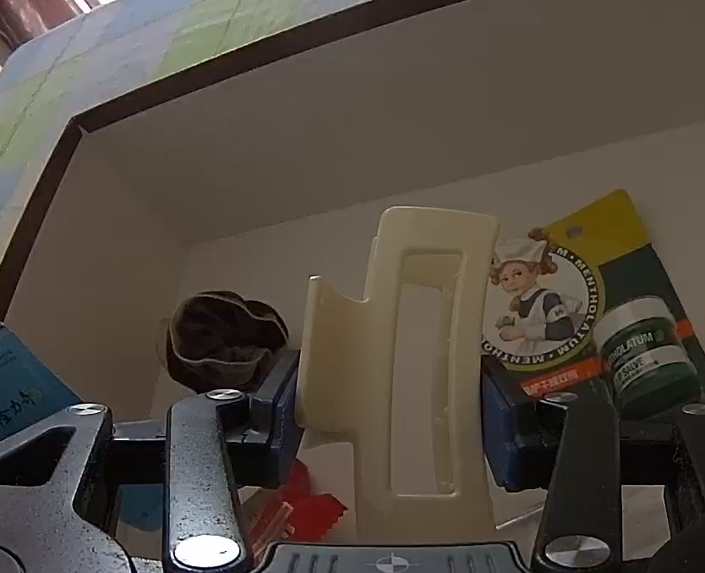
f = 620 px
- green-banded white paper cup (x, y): not in this picture
- can see the Mentholatum card: yes
- proximity winner the point at (97, 311) vs the point at (660, 314): the point at (660, 314)
- camera-nearest of the point at (205, 455) and the point at (624, 130): the point at (205, 455)
